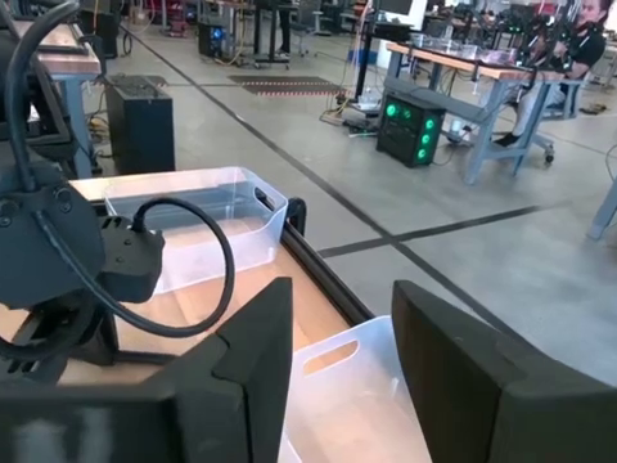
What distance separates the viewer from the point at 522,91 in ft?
11.033

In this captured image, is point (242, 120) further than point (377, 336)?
Yes

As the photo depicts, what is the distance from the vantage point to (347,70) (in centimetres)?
554.1

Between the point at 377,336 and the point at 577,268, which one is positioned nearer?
the point at 377,336

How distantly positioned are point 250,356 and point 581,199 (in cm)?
377.5

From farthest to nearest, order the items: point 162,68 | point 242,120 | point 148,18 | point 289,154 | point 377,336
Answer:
point 148,18
point 162,68
point 242,120
point 289,154
point 377,336

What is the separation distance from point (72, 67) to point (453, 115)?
8.815ft

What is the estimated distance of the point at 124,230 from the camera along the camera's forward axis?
33.8 cm

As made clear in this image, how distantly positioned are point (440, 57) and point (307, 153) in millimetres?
1228

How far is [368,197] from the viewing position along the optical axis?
2.774 m

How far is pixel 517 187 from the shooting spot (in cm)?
327.1

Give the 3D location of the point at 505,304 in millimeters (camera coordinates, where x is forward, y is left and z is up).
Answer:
(1941, -918, -338)

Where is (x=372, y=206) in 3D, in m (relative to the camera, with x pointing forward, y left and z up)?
(2.665, -0.404, 0.160)

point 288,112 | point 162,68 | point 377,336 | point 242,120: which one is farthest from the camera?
point 162,68

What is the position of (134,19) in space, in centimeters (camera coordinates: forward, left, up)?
(588.4, 248.1, 301.1)

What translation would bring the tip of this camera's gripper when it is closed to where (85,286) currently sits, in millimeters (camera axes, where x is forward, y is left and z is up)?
(124, 136, -13)

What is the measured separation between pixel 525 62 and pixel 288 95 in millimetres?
2613

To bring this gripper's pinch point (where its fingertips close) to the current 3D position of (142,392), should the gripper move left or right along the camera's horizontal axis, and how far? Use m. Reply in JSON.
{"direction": "left", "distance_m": 0.025}

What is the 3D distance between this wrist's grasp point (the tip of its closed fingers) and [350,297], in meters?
0.368

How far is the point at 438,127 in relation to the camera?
3.251 metres

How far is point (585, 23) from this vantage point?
3.214 m

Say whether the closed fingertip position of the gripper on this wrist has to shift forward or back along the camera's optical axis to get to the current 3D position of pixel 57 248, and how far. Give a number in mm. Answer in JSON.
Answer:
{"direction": "forward", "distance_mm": 110}

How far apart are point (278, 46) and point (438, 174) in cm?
352.0

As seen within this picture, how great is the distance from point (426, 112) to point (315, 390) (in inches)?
121.84

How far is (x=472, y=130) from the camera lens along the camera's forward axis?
3.521 m

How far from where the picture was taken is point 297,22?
5.547 metres
